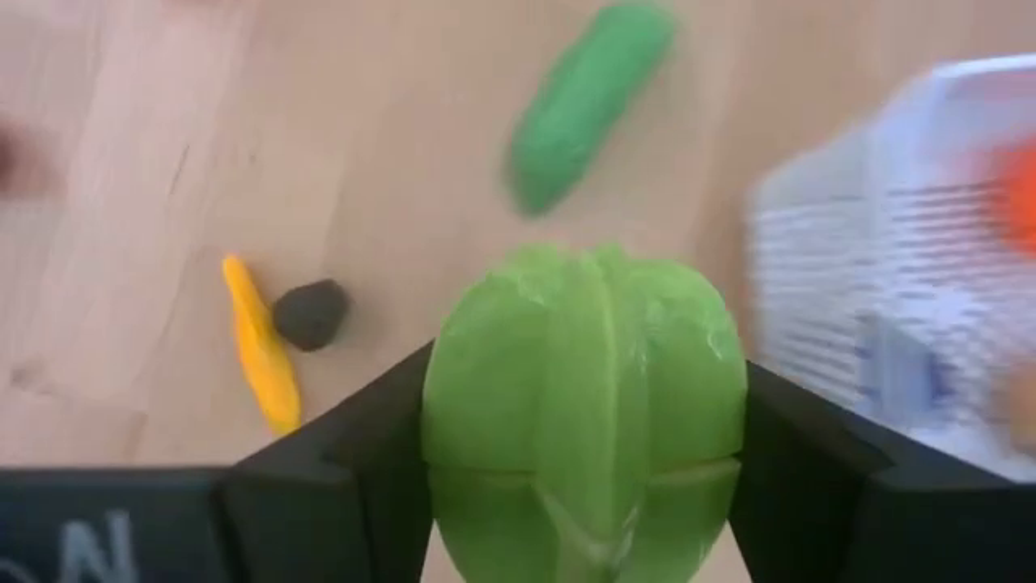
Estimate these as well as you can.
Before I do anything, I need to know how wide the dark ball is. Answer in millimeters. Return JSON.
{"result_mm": 25}
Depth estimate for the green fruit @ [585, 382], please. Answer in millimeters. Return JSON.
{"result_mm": 73}
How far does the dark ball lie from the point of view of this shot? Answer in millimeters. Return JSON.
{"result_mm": 184}
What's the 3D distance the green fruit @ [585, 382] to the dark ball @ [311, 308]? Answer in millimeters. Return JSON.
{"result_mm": 138}
